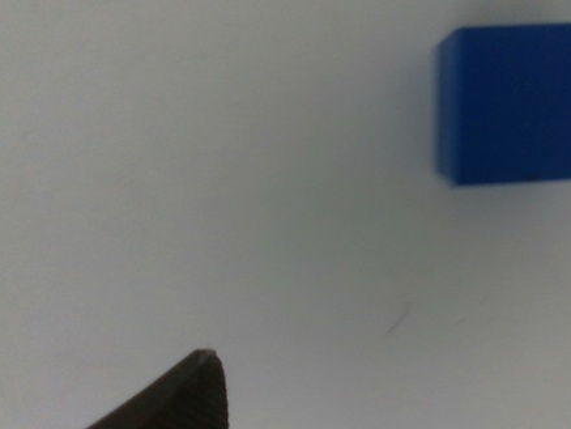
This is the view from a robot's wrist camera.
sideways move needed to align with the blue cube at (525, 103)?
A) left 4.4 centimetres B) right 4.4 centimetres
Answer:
B)
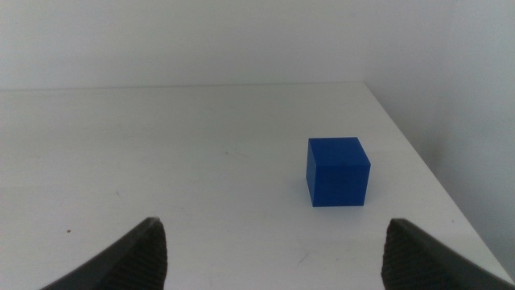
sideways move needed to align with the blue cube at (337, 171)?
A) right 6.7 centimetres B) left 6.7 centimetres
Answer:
A)
